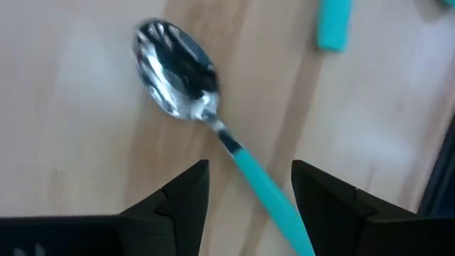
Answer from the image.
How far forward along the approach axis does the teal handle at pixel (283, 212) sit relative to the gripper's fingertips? 0.9 in
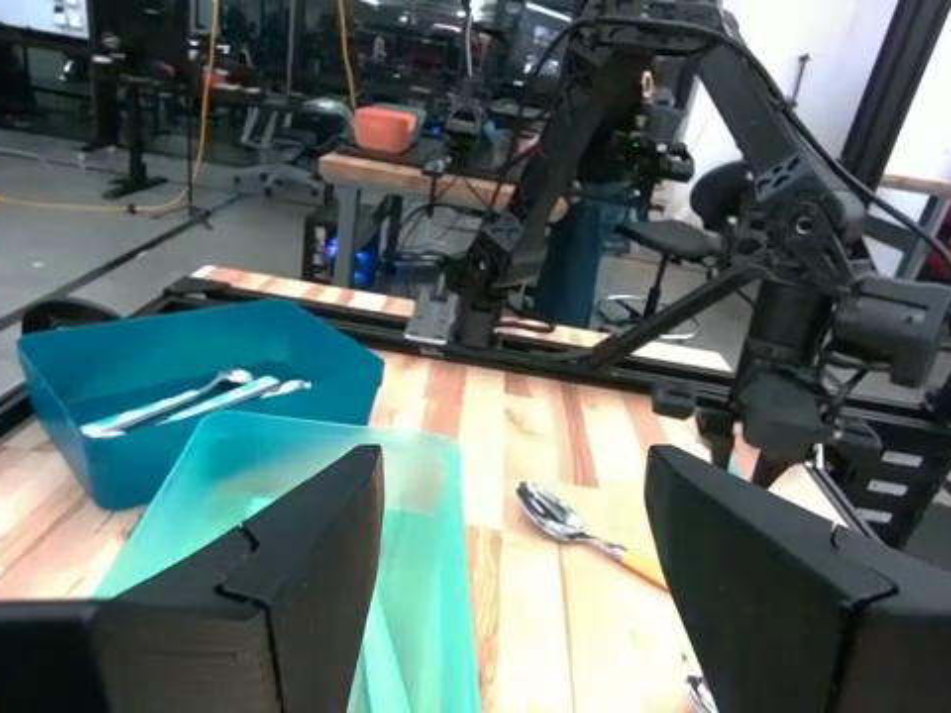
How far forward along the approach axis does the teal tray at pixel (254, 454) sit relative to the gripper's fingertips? 12.6 in
